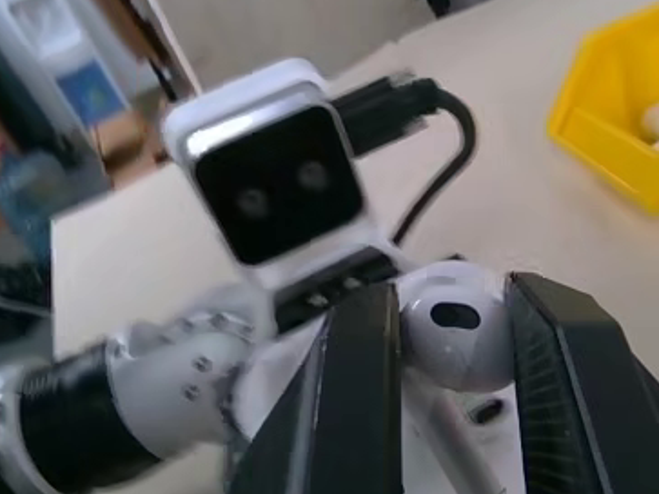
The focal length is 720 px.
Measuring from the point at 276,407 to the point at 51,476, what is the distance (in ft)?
0.805

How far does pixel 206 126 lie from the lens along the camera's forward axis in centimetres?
20.0

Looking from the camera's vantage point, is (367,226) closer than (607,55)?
Yes

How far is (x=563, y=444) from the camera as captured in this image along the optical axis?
67mm

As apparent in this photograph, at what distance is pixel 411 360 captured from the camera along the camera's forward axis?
0.100 m

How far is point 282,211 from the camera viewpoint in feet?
0.682

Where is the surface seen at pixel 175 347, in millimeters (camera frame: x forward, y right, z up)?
(282, -58, -38)

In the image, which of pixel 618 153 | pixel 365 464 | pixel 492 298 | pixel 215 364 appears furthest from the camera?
pixel 618 153

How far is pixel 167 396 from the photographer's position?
279mm

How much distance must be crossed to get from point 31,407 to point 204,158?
149mm

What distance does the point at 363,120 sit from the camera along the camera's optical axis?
8.52 inches

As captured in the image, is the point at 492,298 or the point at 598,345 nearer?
the point at 598,345

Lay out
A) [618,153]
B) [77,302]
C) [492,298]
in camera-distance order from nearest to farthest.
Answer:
[492,298] < [618,153] < [77,302]

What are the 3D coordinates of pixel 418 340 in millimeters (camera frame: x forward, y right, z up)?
(98, 12, -13)

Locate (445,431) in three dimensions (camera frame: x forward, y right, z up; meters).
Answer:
(0.110, 0.018, -0.028)

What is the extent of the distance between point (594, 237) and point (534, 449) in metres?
0.334

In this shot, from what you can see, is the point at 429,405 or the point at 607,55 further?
the point at 607,55

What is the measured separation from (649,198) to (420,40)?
1.688ft

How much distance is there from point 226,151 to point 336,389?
134mm

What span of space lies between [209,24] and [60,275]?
0.530 meters

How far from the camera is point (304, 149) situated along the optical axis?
7.90 inches

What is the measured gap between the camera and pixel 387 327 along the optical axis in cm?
8.0

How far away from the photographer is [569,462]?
6.5 centimetres
